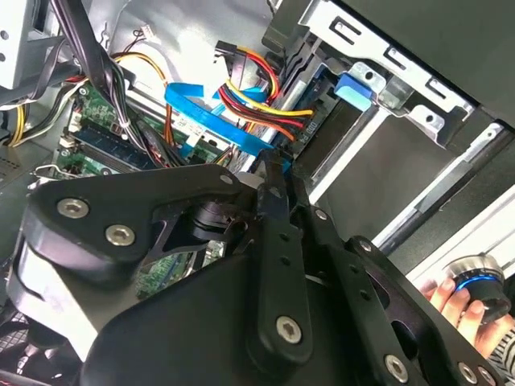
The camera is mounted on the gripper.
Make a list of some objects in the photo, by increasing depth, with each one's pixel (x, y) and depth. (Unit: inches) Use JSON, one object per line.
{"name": "black cable bundle", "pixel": [103, 72], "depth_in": 7.9}
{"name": "black cable bundle", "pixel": [50, 65], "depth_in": 8.3}
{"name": "black cable bundle", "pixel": [64, 90], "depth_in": 11.2}
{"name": "green circuit board", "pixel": [93, 108], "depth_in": 11.7}
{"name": "green circuit board", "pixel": [78, 163], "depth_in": 12.9}
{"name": "green circuit board", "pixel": [151, 278], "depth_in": 16.1}

